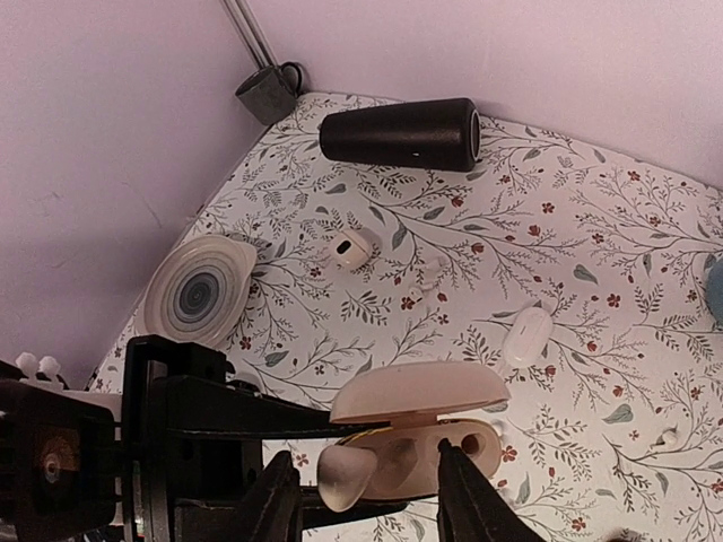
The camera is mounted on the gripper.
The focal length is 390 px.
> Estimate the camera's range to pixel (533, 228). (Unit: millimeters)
about 429 mm
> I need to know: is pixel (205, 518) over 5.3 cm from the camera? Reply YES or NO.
YES
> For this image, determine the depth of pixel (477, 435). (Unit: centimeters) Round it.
about 11 cm
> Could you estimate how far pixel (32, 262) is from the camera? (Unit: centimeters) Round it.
about 43 cm
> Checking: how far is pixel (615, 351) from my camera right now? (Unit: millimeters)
about 334 mm
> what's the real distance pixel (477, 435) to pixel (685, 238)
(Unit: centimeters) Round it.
about 45 cm
